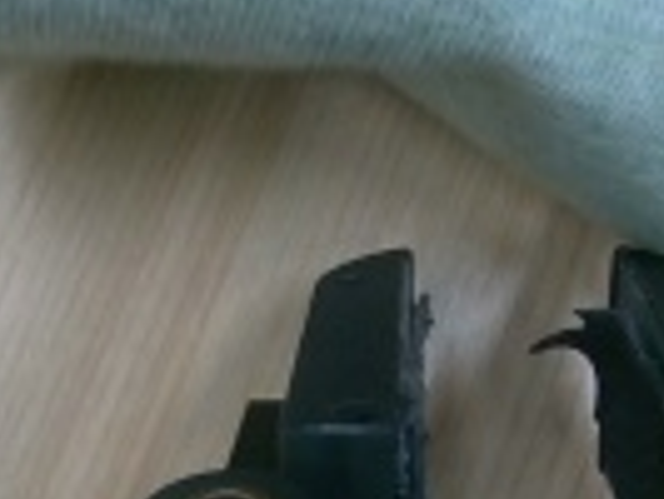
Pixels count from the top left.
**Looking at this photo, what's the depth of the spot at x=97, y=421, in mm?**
107

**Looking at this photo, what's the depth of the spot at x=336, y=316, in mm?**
89

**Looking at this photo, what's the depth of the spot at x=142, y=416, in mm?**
108

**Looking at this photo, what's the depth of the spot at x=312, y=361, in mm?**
82

